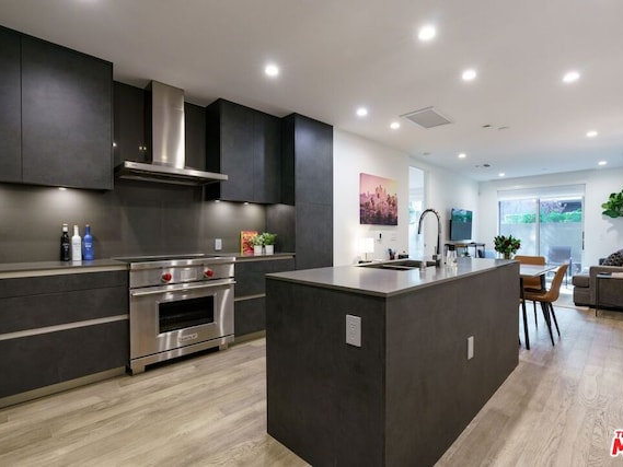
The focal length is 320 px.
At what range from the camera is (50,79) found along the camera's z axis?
2.59m

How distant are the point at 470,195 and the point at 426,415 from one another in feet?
27.8

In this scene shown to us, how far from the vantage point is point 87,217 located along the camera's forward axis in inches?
121

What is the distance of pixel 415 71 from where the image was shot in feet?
9.88

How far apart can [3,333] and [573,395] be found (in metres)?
4.08

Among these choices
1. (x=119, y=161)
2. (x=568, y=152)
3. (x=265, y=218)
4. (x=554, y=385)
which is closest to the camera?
(x=554, y=385)

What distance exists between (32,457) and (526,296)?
4346 mm

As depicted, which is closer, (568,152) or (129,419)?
(129,419)

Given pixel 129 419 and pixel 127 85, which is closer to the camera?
pixel 129 419

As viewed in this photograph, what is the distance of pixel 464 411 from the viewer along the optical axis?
199 cm

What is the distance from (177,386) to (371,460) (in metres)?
1.78

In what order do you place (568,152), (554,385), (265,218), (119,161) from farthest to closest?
(568,152)
(265,218)
(119,161)
(554,385)

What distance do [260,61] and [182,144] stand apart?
1199 mm

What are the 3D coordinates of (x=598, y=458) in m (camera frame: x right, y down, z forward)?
(1.53, 1.20, 1.72)

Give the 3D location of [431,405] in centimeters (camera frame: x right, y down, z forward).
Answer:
(62, 88, 166)

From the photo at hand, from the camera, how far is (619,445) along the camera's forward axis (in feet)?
6.00

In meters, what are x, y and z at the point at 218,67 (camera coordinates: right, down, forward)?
(-0.85, -1.53, 2.97)

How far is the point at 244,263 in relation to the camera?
3560 millimetres

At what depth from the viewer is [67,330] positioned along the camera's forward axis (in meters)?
2.44

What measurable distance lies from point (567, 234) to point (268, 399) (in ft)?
29.9

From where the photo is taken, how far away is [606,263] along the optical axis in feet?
18.6

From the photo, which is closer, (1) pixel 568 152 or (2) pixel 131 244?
(2) pixel 131 244

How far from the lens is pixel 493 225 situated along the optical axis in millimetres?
9263
